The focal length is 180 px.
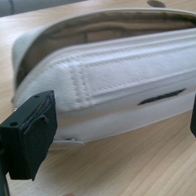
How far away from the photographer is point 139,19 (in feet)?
0.513

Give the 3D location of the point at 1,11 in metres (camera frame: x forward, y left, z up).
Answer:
(1.509, 0.813, 0.725)

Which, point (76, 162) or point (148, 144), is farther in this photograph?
point (148, 144)

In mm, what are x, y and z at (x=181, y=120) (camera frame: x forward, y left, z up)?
(222, -107, -29)

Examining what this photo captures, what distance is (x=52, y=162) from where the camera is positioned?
172mm

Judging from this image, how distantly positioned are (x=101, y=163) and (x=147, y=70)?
0.106 metres

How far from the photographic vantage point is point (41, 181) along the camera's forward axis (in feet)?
0.527

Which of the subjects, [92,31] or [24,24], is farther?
[24,24]

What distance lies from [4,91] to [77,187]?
0.475 feet

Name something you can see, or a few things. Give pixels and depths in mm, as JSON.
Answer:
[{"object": "pouch", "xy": [129, 68], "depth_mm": 117}]

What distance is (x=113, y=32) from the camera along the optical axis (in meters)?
0.157

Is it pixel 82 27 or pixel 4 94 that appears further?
pixel 4 94

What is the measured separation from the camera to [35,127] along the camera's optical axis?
0.072 meters

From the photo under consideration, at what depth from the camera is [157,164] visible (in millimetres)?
181

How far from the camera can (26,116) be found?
0.229 ft

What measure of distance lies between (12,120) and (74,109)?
0.130ft

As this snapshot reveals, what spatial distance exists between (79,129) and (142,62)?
0.078 m

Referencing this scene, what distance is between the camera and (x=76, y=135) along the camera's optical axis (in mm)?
165
